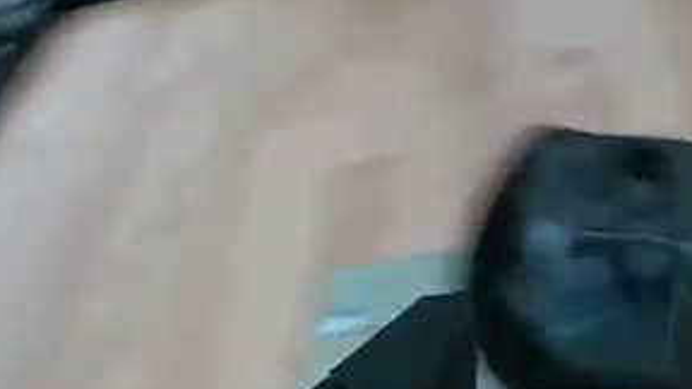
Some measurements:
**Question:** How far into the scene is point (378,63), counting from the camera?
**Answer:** 0.587 m, roughly.

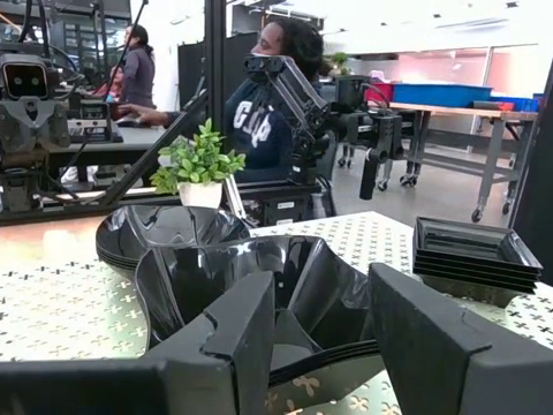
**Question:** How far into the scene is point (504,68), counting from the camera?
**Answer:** 4.103 m, roughly.

